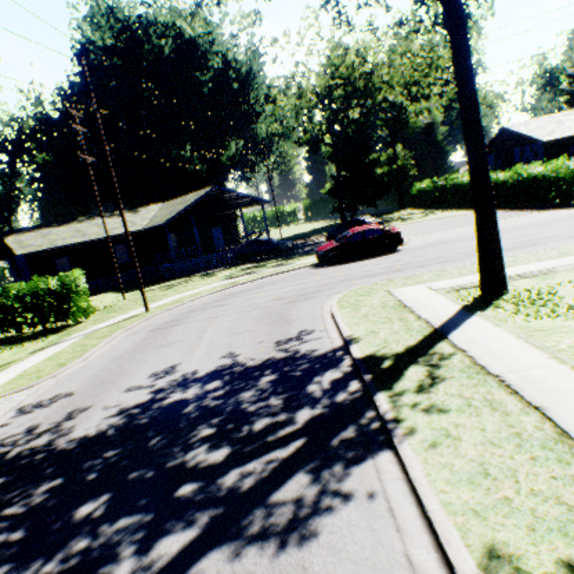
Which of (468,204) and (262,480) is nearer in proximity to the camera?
(262,480)

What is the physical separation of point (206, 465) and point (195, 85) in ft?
177

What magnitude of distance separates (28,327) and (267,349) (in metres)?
16.6

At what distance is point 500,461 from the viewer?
18.6ft

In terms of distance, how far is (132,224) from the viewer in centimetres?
3875

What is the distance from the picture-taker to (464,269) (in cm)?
1711

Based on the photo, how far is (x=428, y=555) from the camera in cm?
456

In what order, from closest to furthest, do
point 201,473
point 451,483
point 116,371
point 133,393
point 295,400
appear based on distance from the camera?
point 451,483 → point 201,473 → point 295,400 → point 133,393 → point 116,371

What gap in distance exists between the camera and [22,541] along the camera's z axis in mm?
5706

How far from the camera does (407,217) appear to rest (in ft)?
156

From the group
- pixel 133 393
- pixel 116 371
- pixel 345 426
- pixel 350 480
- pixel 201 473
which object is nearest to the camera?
pixel 350 480

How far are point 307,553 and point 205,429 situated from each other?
376cm

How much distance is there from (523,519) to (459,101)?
1097 cm

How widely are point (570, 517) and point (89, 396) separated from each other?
10269mm

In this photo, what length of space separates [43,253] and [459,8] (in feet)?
107

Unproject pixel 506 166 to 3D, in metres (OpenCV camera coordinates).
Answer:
(20.88, -11.45, 44.92)

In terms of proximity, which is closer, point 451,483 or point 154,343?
point 451,483

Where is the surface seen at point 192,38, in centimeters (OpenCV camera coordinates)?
(-1149, -2972, 5320)

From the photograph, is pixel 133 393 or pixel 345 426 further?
pixel 133 393

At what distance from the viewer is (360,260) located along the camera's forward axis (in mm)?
24912

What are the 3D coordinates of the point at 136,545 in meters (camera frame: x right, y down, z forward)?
(-1.90, 3.25, 5.30)

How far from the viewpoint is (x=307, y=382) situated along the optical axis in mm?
9479

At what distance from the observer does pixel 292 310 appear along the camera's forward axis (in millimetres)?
16177
